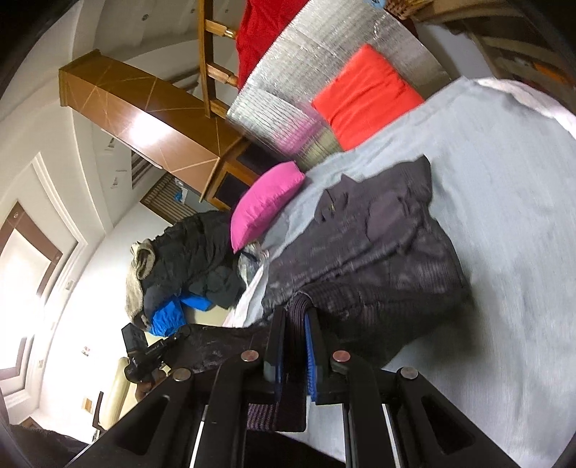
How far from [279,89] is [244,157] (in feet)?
1.332

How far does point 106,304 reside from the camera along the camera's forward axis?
248.6 cm

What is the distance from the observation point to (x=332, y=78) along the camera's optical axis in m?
0.716

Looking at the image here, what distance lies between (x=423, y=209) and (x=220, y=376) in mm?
297

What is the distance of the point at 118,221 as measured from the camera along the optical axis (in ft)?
10.167

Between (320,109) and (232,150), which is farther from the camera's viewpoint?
(232,150)

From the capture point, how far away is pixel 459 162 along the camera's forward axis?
26.2cm

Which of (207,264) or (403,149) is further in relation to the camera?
(207,264)

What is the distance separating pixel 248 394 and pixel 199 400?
1.9 centimetres

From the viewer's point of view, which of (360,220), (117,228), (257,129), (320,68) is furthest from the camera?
(117,228)

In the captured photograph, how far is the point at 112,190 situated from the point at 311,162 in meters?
3.194

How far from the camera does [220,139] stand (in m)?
1.045

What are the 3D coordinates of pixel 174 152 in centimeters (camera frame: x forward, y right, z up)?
(106.4, -64.9, 56.0)

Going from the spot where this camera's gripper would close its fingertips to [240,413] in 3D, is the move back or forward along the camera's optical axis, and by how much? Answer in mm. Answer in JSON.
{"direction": "back", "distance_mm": 77}

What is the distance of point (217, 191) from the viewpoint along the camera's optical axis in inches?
48.08

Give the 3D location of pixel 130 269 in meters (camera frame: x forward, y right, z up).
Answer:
(0.888, -0.771, -0.090)

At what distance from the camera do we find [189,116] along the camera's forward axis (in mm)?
987

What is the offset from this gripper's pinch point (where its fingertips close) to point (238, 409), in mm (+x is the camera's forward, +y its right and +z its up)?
(-76, -16, -10)

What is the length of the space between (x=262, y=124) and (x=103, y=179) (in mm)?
2789

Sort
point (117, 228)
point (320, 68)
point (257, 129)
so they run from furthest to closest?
point (117, 228)
point (257, 129)
point (320, 68)

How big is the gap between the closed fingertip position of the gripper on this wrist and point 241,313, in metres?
0.738

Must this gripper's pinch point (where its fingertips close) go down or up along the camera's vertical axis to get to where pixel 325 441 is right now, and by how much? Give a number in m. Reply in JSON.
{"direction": "down", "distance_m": 0.212}

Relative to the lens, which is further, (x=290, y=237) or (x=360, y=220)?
(x=290, y=237)

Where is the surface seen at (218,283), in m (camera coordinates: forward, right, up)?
(0.868, -0.284, -0.130)

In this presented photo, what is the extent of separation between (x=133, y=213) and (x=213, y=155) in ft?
10.709

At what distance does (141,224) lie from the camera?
10.580 feet

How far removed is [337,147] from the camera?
1012 millimetres
